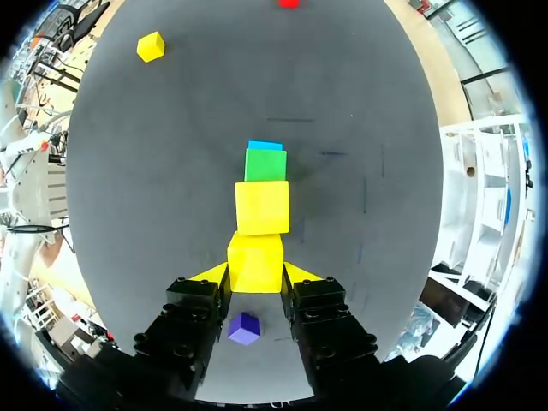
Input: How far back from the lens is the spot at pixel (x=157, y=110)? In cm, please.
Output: approx. 17.0 cm
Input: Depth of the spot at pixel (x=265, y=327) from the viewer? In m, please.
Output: approx. 0.208 m
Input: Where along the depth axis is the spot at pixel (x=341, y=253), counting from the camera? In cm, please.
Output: approx. 20.0 cm
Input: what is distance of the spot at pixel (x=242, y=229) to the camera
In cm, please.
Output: approx. 10.0 cm
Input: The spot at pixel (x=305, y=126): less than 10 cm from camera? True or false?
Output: false
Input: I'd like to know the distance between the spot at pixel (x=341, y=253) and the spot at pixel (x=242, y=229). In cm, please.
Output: approx. 15.5 cm
